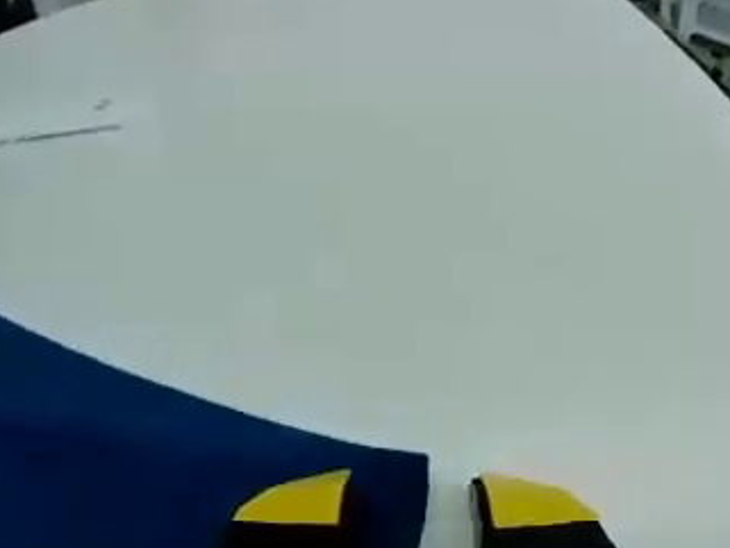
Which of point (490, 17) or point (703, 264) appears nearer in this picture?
point (703, 264)

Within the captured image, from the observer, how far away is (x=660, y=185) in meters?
0.204

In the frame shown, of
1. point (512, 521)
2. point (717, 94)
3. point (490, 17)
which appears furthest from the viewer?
point (490, 17)

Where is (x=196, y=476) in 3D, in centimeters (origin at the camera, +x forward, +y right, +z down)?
(12.8, -5.1, 5.9)

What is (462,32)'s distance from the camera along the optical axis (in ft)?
1.195

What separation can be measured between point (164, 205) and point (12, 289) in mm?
95

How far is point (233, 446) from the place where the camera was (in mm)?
134

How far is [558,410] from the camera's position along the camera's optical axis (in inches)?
5.25

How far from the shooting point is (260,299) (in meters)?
0.178

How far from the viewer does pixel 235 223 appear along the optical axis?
0.211m

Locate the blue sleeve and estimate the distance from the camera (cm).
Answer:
[62, 449], 13.4 cm

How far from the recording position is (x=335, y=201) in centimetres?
21.4

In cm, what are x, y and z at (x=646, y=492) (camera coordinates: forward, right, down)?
(11.0, 7.9, 6.3)

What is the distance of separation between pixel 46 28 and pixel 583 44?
3.079ft

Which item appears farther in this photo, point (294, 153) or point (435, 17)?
point (435, 17)

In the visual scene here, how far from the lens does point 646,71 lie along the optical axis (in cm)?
30.4

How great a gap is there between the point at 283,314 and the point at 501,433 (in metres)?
0.086

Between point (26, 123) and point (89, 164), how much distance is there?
17.1cm
